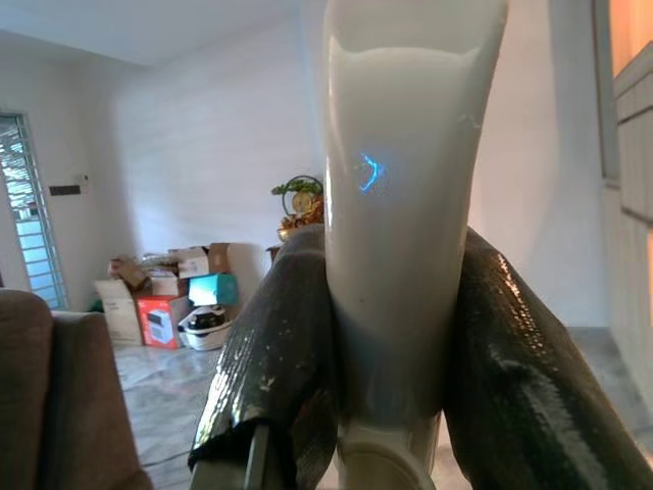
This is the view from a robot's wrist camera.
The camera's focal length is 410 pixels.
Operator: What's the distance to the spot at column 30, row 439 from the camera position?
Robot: Close to 0.799 meters.
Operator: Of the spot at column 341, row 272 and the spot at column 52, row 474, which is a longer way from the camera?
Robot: The spot at column 52, row 474, I'd say.
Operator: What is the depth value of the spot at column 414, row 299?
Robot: 0.060 meters, roughly.
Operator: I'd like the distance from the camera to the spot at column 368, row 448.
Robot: About 0.066 meters.
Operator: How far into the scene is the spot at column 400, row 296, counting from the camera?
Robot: 0.061 meters from the camera.
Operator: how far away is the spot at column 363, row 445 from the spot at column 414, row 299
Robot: Best guess: 0.026 meters.
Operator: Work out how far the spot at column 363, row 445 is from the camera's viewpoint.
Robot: About 0.066 meters.
